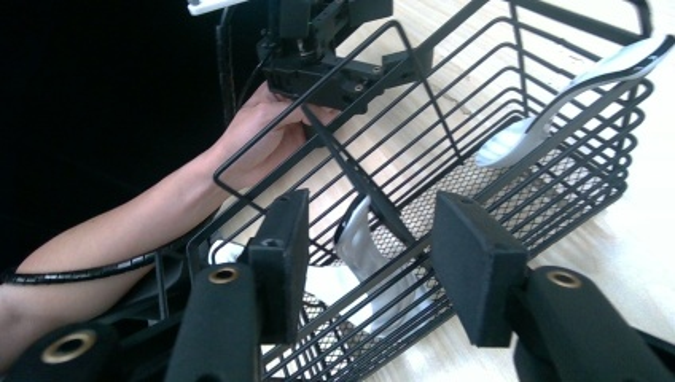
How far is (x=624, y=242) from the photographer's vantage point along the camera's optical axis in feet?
0.648

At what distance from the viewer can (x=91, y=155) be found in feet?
3.402

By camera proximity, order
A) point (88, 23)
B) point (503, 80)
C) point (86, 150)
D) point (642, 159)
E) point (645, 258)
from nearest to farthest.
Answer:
point (645, 258), point (642, 159), point (503, 80), point (88, 23), point (86, 150)

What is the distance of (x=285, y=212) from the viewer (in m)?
0.087

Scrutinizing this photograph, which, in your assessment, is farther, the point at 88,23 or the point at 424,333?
the point at 88,23

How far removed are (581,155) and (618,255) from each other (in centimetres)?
6.2

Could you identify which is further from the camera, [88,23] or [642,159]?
[88,23]

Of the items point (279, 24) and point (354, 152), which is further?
point (354, 152)

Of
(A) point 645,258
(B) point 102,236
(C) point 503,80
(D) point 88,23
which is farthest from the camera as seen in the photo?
(D) point 88,23

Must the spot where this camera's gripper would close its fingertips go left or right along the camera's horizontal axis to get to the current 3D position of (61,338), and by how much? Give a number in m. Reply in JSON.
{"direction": "left", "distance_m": 0.052}

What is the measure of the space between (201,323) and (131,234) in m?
0.304

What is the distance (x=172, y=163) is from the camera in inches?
46.54

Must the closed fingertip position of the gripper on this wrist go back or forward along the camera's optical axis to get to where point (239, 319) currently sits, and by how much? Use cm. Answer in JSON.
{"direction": "back", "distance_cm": 5.6}

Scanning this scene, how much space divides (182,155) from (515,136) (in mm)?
1164

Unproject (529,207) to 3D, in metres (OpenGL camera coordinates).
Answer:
(0.129, -0.011, -0.231)

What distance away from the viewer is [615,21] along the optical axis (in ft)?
0.848

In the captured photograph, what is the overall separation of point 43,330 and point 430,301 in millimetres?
353

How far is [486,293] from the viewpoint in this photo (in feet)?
0.230

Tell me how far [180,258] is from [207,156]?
0.108 meters

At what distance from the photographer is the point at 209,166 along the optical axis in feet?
1.000

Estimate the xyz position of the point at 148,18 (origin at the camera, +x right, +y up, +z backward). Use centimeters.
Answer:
(-46.4, 42.5, -84.6)

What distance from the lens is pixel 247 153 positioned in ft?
0.963

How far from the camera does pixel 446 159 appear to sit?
0.270m

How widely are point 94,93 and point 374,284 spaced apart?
107.3 centimetres

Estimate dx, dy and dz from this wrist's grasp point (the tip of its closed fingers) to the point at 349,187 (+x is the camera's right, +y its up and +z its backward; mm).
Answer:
(2, 10, -204)

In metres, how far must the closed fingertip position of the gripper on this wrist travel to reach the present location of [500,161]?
0.122

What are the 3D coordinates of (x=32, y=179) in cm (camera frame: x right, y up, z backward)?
(-87.8, 3.4, -99.0)
